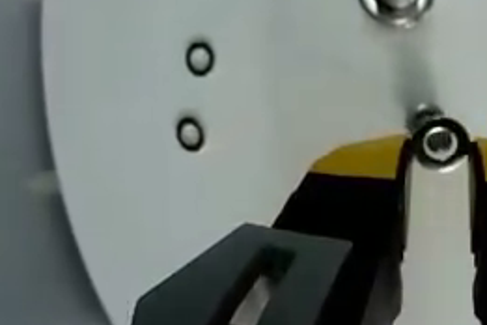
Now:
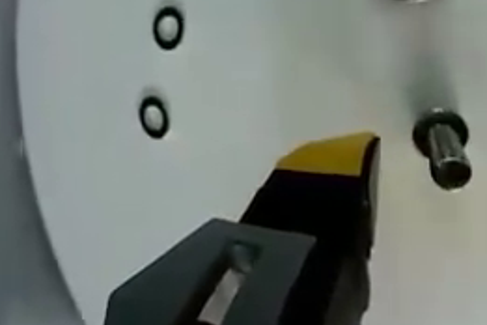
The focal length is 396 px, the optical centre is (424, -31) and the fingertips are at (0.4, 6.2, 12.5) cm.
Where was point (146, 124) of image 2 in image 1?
[183, 140]
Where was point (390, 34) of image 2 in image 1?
[385, 55]
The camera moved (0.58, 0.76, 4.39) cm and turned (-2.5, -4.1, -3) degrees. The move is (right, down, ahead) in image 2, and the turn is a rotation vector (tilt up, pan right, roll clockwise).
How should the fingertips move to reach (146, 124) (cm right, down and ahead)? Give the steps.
Same point in image 1: (183, 140)
Lens distortion: too large to triangulate
Estimated depth ~ 13.8 cm
Right of the camera ~ -12.7 cm
Down from the camera ~ 7.0 cm
Offset = (right, down, depth) - fingertips = (-12.7, 7.0, 13.8) - (0.4, 6.2, 12.5) = (-13.1, 0.8, 1.3) cm
Between the fingers? no
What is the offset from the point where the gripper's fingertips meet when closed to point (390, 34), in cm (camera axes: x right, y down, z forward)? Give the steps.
Same point in image 1: (385, 55)
Lens distortion: too large to triangulate
Estimated depth ~ 15.0 cm
Right of the camera = (x - centre x) * depth / focal length = (390 - 424) * 15.0 / 396 = -1.3 cm
Down from the camera = (y - centre y) * depth / focal length = (34 - (-31)) * 15.0 / 396 = 2.5 cm
Offset = (right, down, depth) - fingertips = (-1.3, 2.5, 15.0) - (0.4, 6.2, 12.5) = (-1.7, -3.7, 2.5) cm
Between the fingers? no
